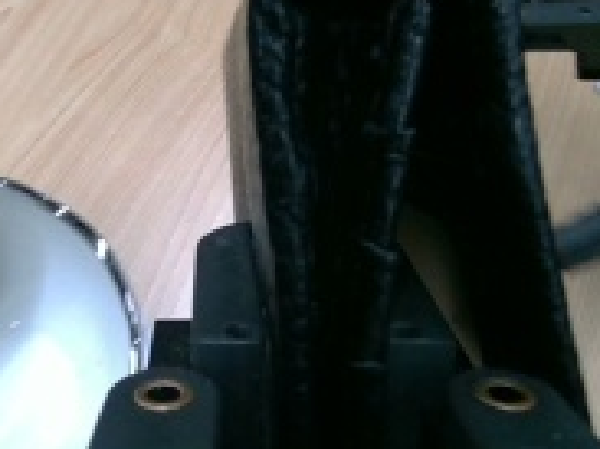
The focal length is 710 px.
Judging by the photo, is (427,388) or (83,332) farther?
(83,332)

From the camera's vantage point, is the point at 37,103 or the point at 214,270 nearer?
the point at 214,270

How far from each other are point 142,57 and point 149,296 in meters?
0.151

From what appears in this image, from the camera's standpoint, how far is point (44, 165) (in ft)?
1.203

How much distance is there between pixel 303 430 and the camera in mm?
78

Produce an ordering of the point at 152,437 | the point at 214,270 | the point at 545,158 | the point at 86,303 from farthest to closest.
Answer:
the point at 545,158 > the point at 86,303 > the point at 214,270 > the point at 152,437

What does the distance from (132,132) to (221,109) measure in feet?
0.169

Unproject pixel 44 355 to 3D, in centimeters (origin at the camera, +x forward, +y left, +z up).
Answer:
(30.3, 11.3, -5.8)

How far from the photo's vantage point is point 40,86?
39.0 cm

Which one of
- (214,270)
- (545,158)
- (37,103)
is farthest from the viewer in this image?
(545,158)

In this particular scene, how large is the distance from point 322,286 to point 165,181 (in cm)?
29.9

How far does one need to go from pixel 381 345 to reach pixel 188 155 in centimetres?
31.6

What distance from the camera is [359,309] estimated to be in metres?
0.081

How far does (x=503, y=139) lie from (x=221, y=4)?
1.241 feet

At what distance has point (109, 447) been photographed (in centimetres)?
6.3

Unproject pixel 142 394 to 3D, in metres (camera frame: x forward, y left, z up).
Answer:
(0.071, 0.016, -0.017)

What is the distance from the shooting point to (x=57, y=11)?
1.373ft

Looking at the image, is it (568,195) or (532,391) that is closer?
(532,391)

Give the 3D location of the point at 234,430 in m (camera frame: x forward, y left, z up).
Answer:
(0.079, 0.007, -0.023)

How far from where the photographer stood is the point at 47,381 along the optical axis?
29.8 centimetres

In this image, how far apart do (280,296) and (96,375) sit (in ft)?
0.782

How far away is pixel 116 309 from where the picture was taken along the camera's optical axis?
25.9 centimetres

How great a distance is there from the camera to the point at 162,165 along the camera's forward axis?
377 mm
